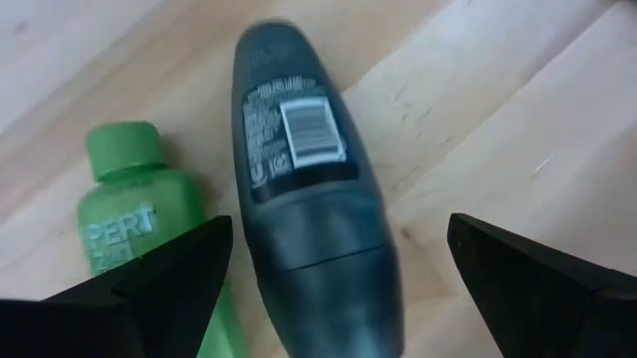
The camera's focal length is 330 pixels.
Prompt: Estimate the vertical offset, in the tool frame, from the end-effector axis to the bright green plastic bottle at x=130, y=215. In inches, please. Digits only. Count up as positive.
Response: +0.4

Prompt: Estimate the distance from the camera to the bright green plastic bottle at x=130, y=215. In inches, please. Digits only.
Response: 3.8

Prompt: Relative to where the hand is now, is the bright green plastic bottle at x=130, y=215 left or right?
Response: left

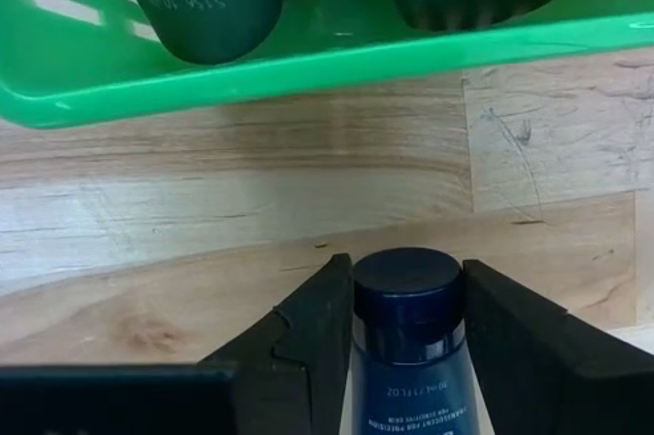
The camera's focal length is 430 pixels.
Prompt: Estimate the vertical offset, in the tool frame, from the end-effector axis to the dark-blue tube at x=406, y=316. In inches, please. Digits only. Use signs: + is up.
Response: -0.2

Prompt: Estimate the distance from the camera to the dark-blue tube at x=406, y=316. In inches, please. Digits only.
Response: 4.0

